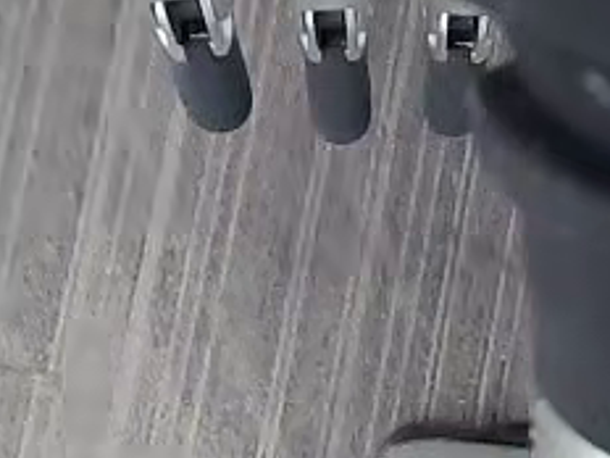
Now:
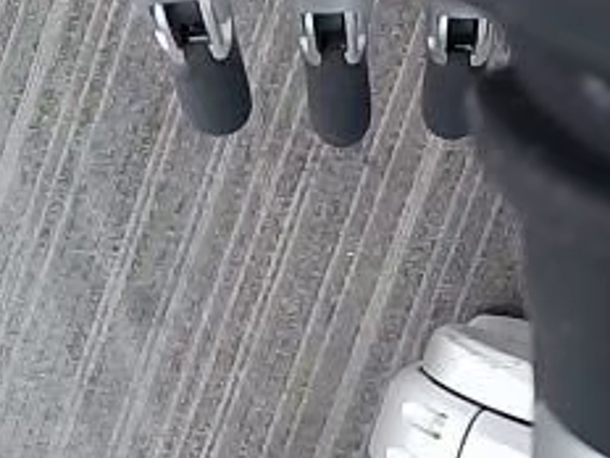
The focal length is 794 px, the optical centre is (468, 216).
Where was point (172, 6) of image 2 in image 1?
on the gripper
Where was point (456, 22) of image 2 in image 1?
on the gripper
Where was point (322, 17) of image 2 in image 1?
on the gripper
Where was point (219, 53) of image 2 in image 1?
on the gripper
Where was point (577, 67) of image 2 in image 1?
on the gripper
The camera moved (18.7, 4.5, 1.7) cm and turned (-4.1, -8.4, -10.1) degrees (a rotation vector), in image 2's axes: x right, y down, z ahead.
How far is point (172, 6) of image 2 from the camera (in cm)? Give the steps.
In image 1: it moves with the camera, so can't triangulate
Depth: about 14.8 cm
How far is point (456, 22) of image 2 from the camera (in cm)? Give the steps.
In image 1: it moves with the camera, so can't triangulate
Depth: about 18.8 cm
